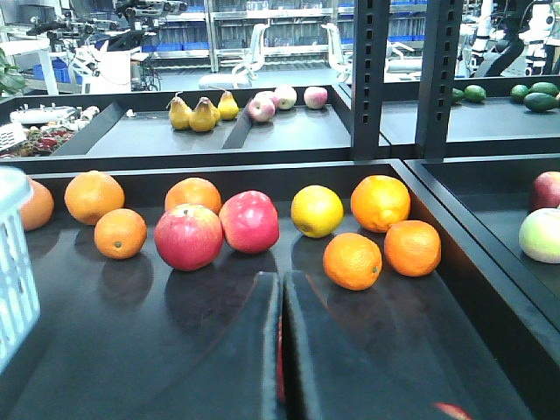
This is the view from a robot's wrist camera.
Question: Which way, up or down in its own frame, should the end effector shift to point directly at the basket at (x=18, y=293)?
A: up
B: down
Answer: B: down

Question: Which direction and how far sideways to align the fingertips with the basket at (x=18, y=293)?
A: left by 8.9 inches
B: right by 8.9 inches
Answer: A: left by 8.9 inches

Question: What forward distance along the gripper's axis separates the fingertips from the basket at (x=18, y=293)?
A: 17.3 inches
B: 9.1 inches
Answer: B: 9.1 inches

